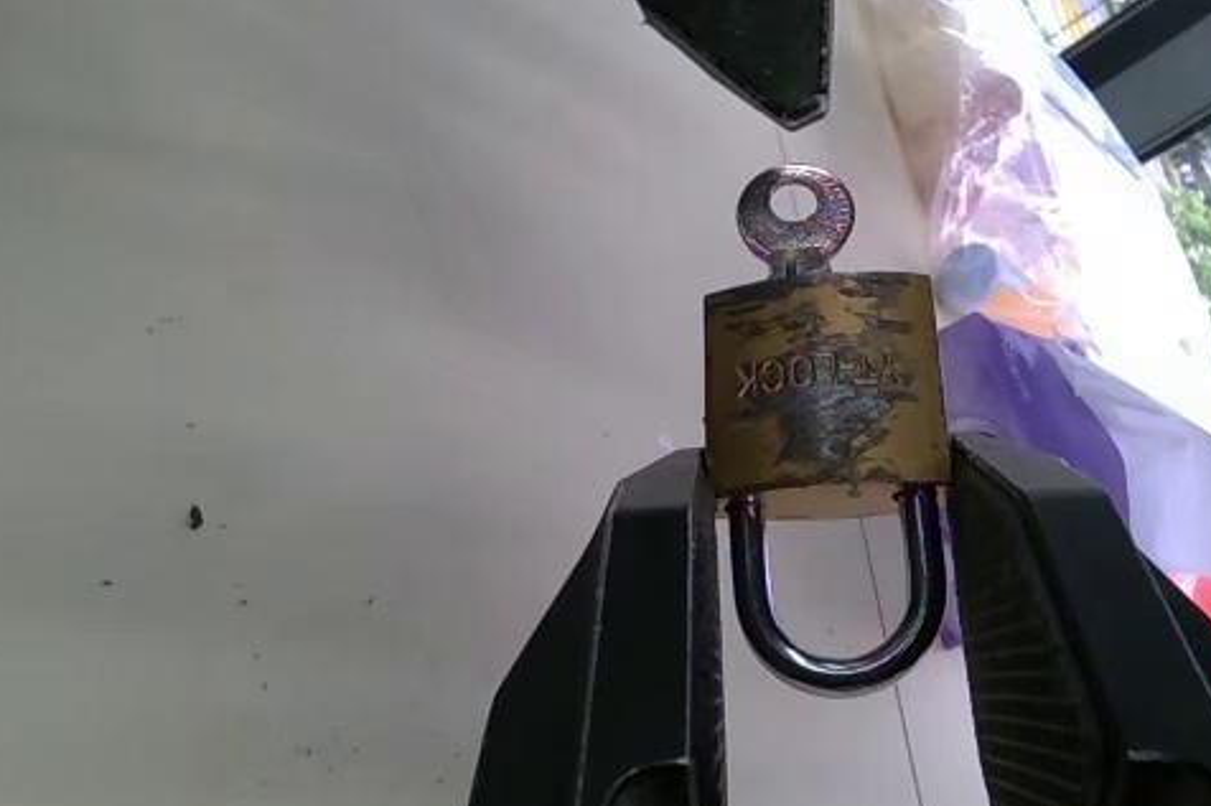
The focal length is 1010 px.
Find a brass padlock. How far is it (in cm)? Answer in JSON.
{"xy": [825, 423], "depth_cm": 9.6}
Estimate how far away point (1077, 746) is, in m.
0.064
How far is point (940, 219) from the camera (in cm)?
46.6
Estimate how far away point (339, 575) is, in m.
0.204
